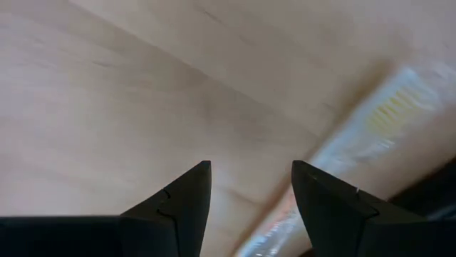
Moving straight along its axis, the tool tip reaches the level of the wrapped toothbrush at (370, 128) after 14 mm.
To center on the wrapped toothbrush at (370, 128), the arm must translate right.
